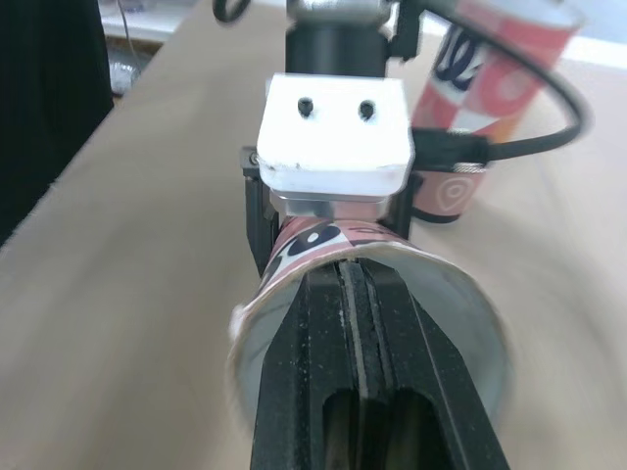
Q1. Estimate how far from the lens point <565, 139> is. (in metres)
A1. roughly 0.154 metres

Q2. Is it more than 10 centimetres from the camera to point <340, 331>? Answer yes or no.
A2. no

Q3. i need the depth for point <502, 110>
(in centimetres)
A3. roughly 22.2 centimetres

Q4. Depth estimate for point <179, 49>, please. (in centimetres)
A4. roughly 42.8 centimetres

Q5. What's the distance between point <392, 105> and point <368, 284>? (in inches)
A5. roughly 2.8 inches

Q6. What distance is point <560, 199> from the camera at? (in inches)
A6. roughly 13.2 inches

